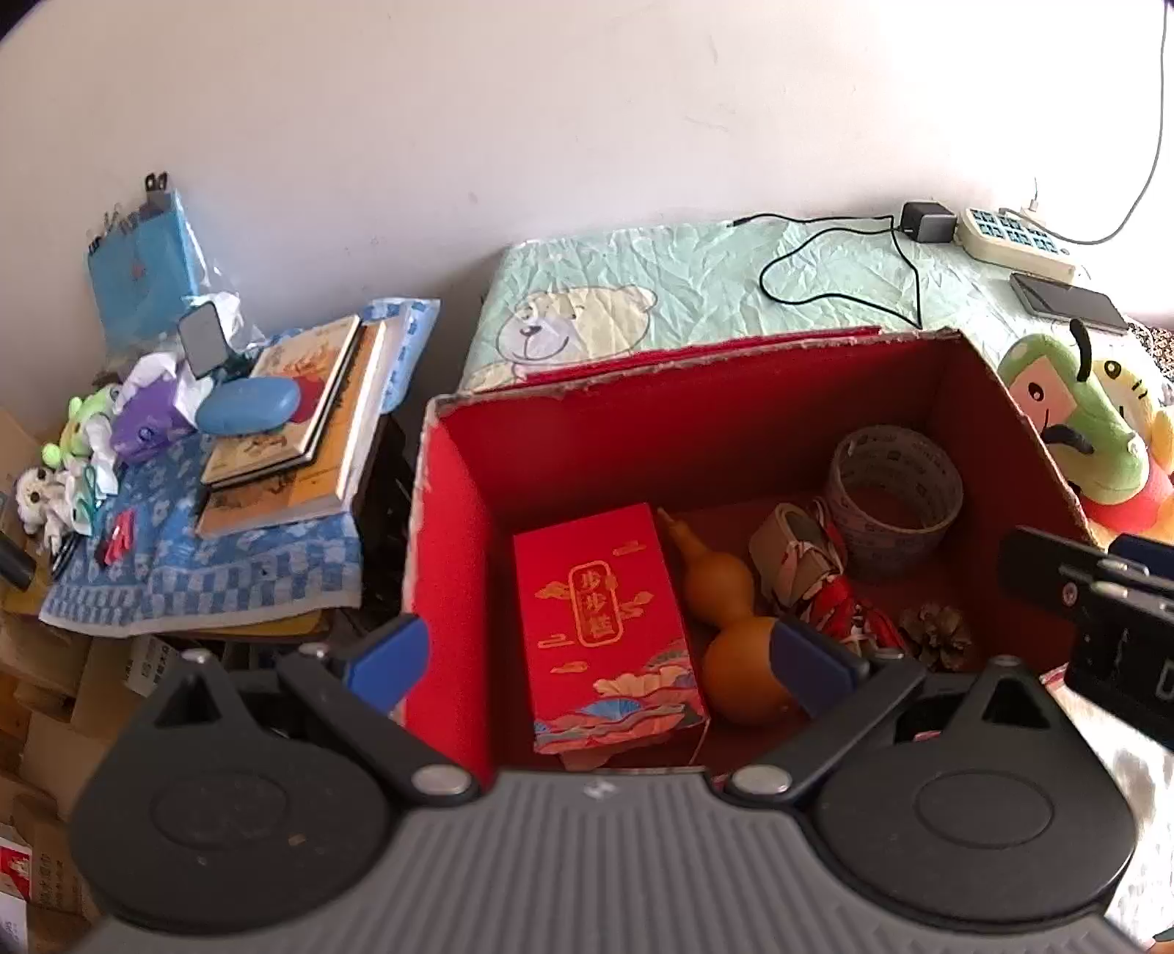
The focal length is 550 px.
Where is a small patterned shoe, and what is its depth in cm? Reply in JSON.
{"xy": [797, 558], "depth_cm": 28.1}
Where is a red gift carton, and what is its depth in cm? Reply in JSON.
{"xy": [602, 624], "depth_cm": 27.3}
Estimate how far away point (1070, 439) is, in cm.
22.2
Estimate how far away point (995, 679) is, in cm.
7.3
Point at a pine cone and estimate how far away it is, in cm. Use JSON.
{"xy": [936, 635], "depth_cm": 23.9}
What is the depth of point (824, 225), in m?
0.573
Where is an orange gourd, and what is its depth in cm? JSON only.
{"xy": [734, 654], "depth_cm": 24.7}
